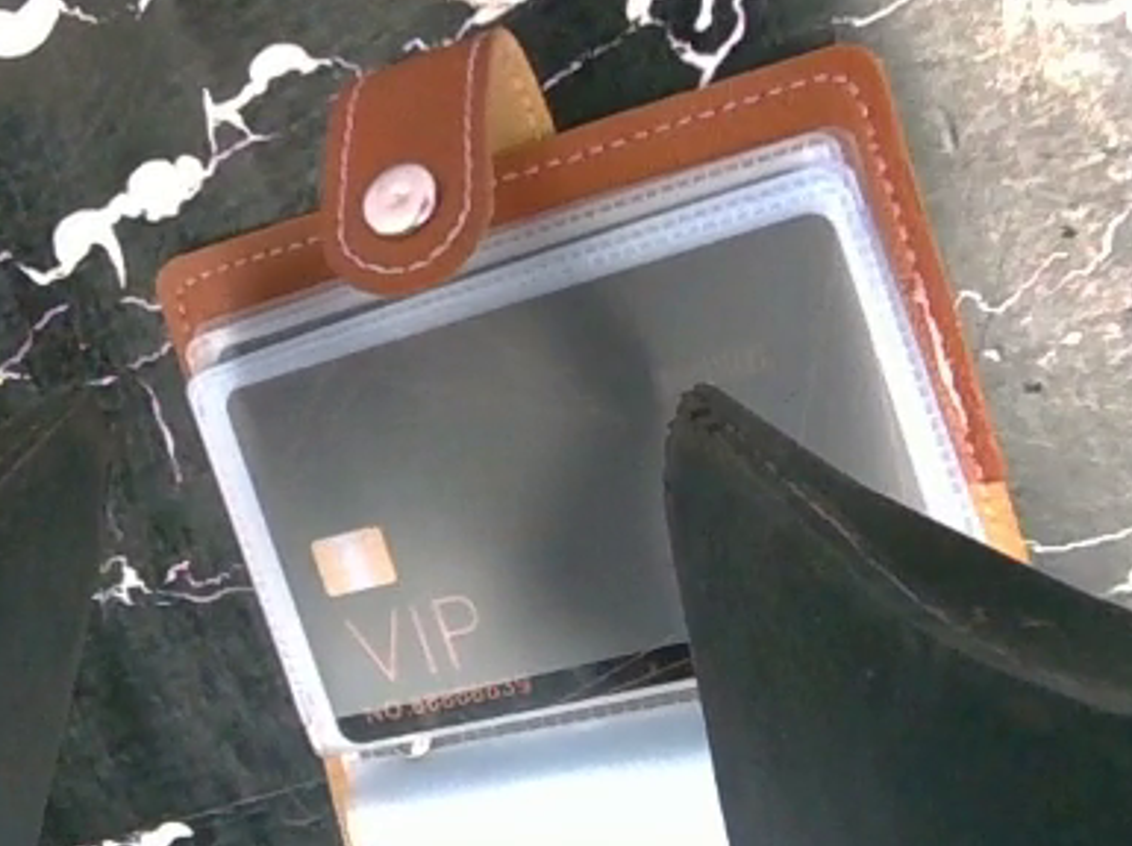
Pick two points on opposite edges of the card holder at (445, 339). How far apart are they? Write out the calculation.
True span ~ 10.0 cm
Edge pixels: (256, 593), (972, 369)
Apparent span = sqrt((972 - 256)**2 + (593 - 369)**2) = 750 px
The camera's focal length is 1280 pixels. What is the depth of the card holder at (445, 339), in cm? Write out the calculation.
Distance = focal length * true span / apparent span = 1280 * 10.0 / 750 = 17.1 cm
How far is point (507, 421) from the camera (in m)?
0.170
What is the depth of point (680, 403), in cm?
15.1
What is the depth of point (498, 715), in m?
0.175
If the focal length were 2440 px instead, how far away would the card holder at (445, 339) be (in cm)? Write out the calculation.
Distance = focal length * true span / apparent span = 2440 * 10.0 / 750 = 32.5 cm
